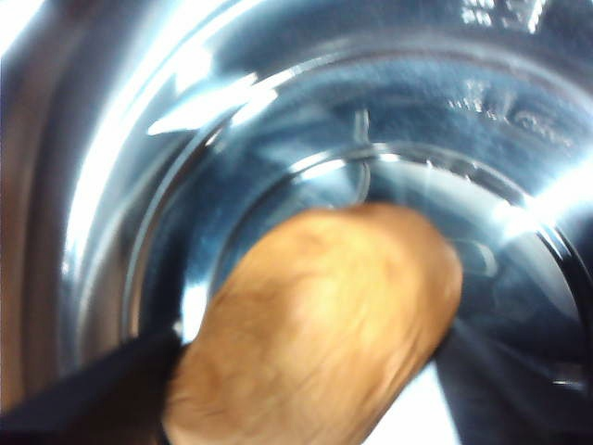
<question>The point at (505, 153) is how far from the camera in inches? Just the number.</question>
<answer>4.9</answer>
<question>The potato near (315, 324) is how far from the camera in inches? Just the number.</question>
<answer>3.4</answer>
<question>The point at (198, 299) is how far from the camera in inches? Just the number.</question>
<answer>6.2</answer>
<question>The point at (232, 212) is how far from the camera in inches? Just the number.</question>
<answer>6.1</answer>
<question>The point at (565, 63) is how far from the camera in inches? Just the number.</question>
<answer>3.9</answer>
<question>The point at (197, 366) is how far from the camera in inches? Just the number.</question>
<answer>3.5</answer>
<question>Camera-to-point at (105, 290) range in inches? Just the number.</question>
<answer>5.9</answer>
